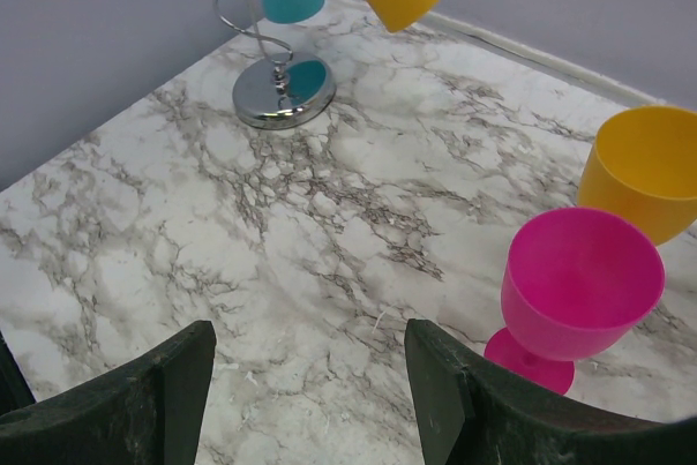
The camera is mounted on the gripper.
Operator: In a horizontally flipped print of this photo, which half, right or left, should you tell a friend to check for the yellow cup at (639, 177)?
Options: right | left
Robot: left
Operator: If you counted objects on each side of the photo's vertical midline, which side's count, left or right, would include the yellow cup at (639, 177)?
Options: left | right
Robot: right
